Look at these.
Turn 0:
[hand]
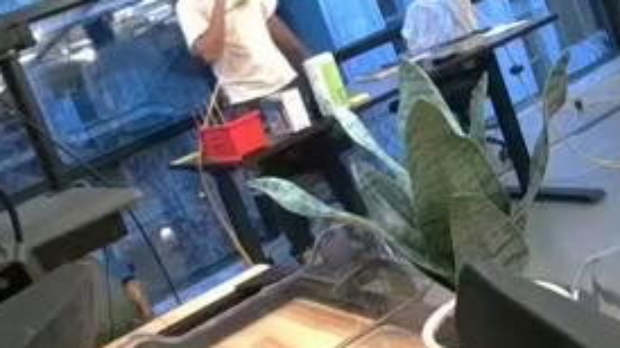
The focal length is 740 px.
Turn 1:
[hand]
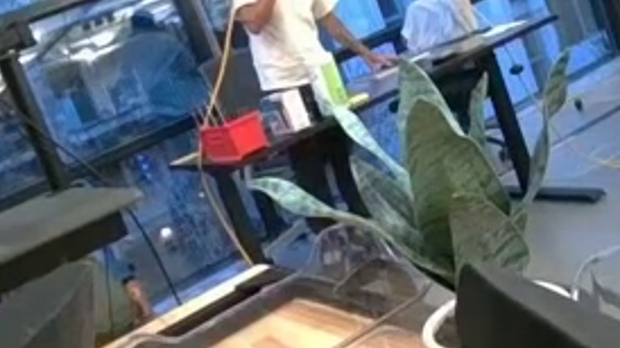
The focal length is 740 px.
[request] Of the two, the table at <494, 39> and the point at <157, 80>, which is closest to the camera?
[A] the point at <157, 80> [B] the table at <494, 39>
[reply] B
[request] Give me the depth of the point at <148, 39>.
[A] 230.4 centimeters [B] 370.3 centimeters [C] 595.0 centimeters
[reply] B
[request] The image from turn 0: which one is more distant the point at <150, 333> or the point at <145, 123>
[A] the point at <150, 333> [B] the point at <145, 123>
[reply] B
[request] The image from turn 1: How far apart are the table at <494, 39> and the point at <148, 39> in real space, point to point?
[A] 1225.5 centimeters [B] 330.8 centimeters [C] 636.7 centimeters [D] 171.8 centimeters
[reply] D
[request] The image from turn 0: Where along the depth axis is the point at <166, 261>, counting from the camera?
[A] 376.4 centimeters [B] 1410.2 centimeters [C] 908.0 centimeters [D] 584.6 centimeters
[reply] A
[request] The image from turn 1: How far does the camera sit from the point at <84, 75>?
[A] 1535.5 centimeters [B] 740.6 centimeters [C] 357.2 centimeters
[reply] C
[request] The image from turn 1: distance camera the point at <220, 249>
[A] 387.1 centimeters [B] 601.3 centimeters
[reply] A
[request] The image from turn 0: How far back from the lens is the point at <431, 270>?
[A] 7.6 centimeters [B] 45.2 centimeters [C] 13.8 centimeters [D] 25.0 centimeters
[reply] B
